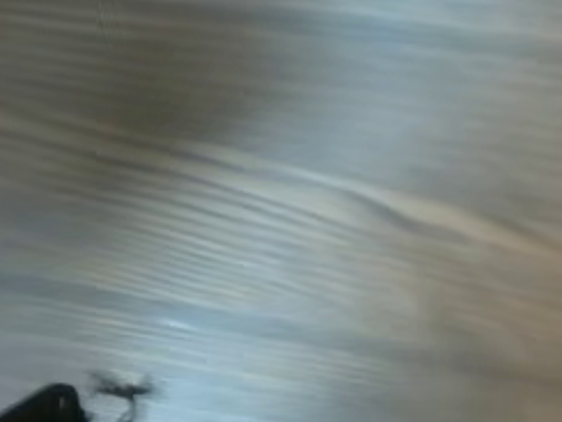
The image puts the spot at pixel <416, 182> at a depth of 32.4 centimetres.
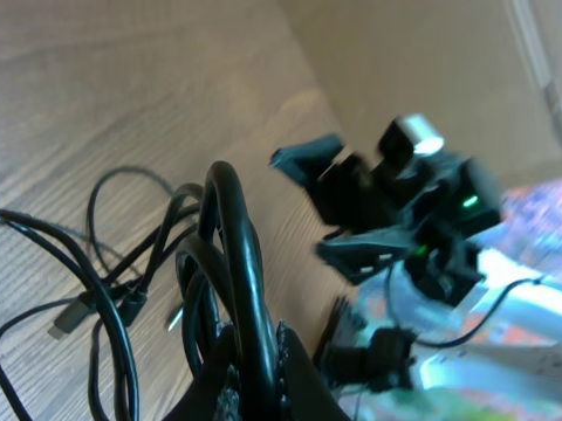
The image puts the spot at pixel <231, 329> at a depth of 8.8 centimetres.
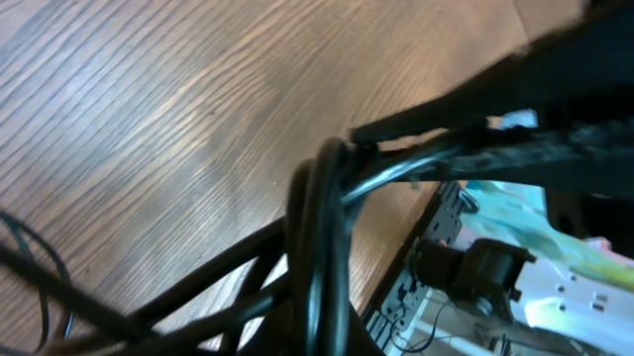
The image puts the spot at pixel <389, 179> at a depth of 8.3 centimetres.
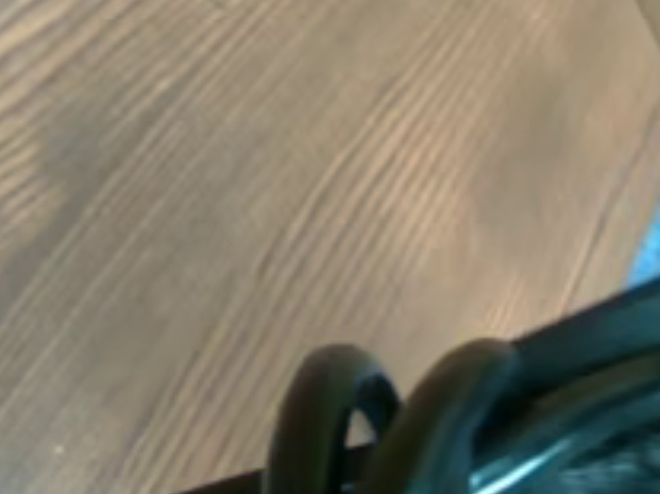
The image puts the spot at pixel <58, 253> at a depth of 43.1 centimetres.
